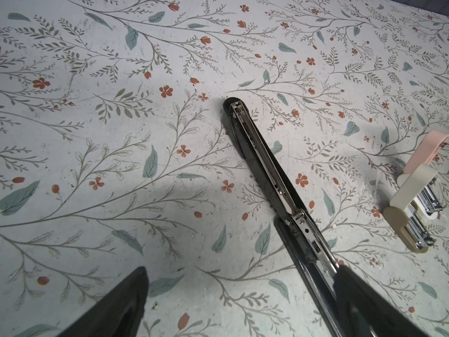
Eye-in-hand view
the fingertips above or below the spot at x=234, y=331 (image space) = above
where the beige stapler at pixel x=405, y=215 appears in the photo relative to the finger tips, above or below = above
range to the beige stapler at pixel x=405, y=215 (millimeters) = 220
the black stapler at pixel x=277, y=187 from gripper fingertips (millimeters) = 115
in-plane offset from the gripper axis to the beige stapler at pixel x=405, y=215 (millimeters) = right by 195, then down by 57
